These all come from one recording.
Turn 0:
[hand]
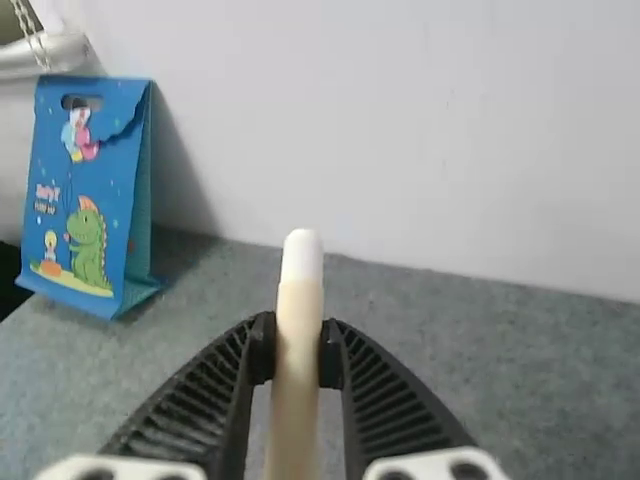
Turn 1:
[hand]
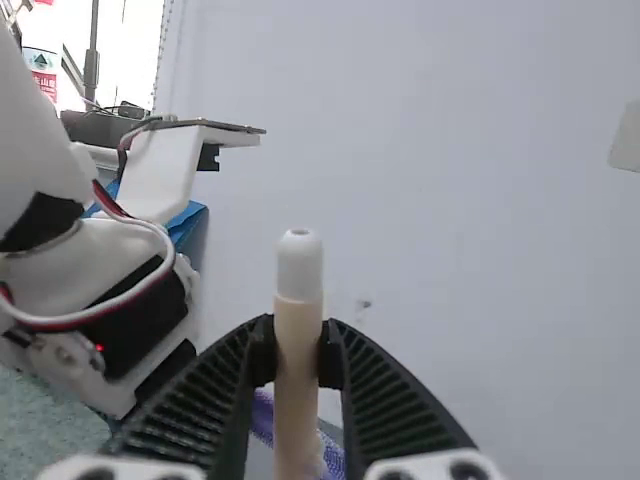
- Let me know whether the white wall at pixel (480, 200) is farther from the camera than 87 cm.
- No
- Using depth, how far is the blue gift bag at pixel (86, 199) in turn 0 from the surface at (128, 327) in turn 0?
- Roughly 15.7 cm
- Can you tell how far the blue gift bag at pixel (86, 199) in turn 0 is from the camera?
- Roughly 52.4 cm
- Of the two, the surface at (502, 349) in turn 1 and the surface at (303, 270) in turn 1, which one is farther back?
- The surface at (502, 349) in turn 1
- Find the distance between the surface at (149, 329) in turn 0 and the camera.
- Roughly 49.1 cm
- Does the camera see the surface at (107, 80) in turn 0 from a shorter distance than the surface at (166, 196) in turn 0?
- Yes
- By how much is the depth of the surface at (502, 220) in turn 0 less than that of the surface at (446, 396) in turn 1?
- 6.2 cm
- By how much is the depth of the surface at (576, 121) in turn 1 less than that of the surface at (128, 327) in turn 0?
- 9.1 cm
